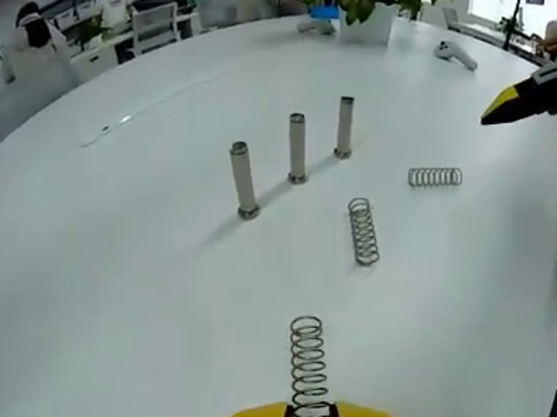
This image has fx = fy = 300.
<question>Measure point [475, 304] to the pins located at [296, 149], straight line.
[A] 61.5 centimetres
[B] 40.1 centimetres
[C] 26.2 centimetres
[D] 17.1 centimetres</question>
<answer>D</answer>
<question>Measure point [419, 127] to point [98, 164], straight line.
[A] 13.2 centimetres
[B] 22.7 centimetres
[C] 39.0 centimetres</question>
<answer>C</answer>
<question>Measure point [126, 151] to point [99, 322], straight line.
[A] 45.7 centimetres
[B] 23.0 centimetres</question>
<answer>B</answer>
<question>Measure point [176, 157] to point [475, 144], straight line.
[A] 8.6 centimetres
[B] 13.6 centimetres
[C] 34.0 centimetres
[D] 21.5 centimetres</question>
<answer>C</answer>
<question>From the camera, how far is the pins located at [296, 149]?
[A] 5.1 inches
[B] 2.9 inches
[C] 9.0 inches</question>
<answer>C</answer>
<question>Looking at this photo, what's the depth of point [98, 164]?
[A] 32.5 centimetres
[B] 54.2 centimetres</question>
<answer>A</answer>
